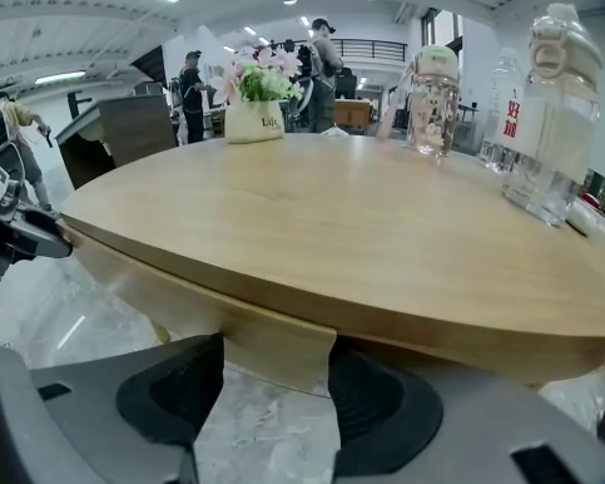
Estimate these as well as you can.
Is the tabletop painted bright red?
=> No, the tabletop is a light wood colour.
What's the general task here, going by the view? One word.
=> Grasping
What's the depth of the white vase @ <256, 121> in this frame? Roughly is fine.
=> about 0.31 m
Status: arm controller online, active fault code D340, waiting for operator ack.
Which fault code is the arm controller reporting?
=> The arm controller is reporting fault code D340.
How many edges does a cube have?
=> 12 edges
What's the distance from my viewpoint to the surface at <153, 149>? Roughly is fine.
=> about 0.84 m
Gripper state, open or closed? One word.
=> Open
